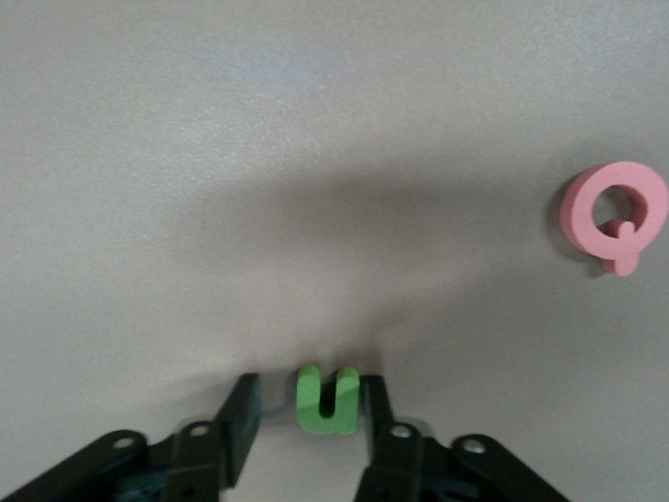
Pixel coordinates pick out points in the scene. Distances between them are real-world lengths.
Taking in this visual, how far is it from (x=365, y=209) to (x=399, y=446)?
76 millimetres

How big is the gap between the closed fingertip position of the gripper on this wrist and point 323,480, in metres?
0.030

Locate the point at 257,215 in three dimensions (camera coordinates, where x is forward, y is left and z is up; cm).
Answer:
(14.4, 2.9, 1.4)

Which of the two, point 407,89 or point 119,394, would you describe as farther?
point 119,394

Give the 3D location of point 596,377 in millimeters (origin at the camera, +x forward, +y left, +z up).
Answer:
(156, -100, -47)

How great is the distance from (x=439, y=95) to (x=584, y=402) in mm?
130

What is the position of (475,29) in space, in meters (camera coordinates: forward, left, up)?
(0.132, -0.045, 0.074)

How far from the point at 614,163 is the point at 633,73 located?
31mm

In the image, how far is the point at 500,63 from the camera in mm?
134

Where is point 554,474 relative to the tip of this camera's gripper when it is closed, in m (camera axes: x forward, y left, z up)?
(0.000, -0.099, -0.027)

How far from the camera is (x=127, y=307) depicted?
5.94 inches

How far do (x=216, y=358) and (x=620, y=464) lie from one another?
0.551 feet

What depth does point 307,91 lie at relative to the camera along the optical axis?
136 millimetres

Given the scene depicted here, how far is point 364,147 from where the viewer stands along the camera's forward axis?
0.140 m

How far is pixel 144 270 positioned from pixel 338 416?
0.293 ft

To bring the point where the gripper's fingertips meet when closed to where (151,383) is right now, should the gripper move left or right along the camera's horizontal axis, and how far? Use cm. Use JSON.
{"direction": "left", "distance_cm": 6.2}

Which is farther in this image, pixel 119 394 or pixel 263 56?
pixel 119 394

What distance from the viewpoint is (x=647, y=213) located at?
135 mm

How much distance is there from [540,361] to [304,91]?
0.132m

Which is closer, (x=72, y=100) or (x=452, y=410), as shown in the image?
(x=72, y=100)

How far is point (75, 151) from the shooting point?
14.0 centimetres

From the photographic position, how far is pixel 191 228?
0.476 feet

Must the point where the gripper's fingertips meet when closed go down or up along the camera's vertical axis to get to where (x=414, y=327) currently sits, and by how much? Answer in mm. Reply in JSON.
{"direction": "up", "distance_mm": 35}

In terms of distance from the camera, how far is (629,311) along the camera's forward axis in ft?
0.495

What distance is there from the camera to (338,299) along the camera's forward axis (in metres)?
0.150
